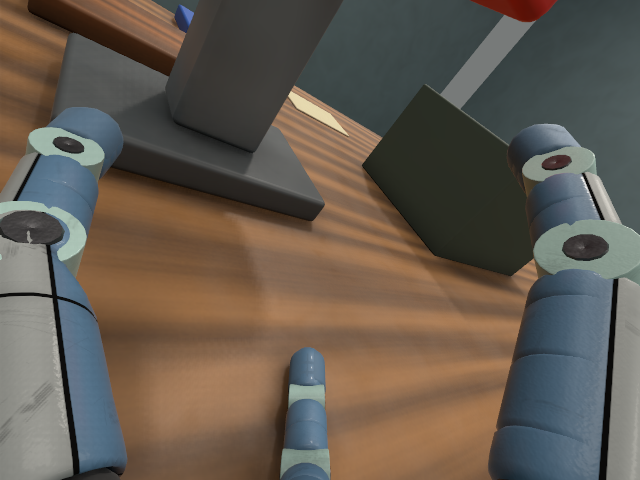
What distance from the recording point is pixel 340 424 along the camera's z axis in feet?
0.564

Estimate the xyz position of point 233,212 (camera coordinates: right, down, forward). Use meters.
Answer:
(-0.065, -0.021, 0.255)

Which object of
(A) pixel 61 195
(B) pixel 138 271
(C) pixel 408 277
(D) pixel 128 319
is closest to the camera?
(A) pixel 61 195

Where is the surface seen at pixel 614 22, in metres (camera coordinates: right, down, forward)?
(4.044, -2.987, 4.670)

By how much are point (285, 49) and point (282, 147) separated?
0.117 metres

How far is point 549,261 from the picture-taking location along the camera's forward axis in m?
0.068

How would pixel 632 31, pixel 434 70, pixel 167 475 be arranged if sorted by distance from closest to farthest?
pixel 167 475, pixel 632 31, pixel 434 70

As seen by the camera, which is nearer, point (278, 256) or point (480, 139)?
point (278, 256)

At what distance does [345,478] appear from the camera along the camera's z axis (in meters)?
0.152

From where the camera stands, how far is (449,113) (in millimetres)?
481

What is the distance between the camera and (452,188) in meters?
0.458

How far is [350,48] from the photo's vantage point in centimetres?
538.7

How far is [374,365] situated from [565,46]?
265.62 inches

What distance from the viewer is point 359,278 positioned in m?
0.295

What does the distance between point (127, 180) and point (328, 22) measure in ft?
0.563

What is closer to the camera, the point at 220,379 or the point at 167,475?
the point at 167,475

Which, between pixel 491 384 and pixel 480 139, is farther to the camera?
pixel 480 139

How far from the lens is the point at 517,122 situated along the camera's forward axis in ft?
17.724

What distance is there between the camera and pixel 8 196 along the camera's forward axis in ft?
0.225

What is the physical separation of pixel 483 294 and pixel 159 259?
16.80 inches

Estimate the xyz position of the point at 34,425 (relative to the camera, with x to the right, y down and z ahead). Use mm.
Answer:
(-37, 24, 44)

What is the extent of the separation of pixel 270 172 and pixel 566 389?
10.20 inches

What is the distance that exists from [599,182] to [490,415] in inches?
9.40
